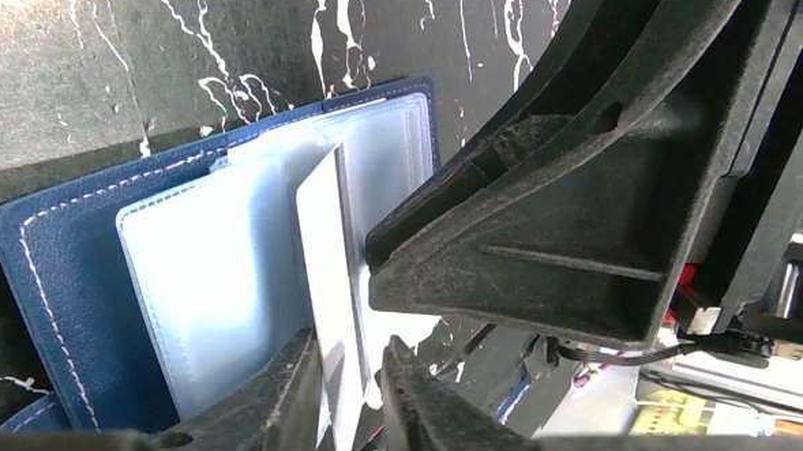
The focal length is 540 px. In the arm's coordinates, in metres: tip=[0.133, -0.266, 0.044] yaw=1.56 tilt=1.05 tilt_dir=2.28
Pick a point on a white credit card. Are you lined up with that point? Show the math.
White credit card: at (329, 274)
Where the gripper would land if lowered straight down: (289, 327)
Error right in the image ~ 0.007 m
Error up in the image ~ 0.017 m
Image right, in the arm's axes = (cos(yaw), sin(yaw)) = (cos(1.56), sin(1.56)) = (0.011, 1.000)
Image up, in the arm's axes = (-sin(yaw), cos(yaw)) = (-1.000, 0.011)
Move = error right * image right + error up * image up = 0.007 * (0.011, 1.000) + 0.017 * (-1.000, 0.011) = (-0.017, 0.007) m
Goal = tip + move = (0.133, -0.266) + (-0.017, 0.007) = (0.116, -0.259) m
Length of the move = sqrt((-0.017)**2 + 0.007**2) = 0.018 m
Lined up (within 0.02 m)? 0.018 < 0.02, so yes
